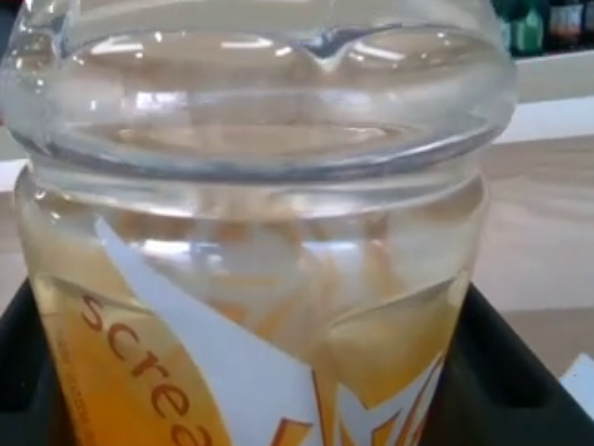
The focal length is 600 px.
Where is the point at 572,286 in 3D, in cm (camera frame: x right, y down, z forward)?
(17.1, 4.1, 40.8)

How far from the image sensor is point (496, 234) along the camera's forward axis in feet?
1.31

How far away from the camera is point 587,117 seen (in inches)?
11.40

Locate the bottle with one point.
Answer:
[264,291]

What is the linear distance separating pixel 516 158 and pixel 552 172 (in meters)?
0.02

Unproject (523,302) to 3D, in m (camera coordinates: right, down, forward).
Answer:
(0.145, 0.053, 0.417)

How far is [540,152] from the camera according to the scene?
0.38 metres

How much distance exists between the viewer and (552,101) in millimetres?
294

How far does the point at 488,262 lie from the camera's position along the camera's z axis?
1.343ft

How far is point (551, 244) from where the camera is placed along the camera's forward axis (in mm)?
399

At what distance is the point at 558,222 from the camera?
0.39m

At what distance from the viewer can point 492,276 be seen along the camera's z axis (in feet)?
1.35
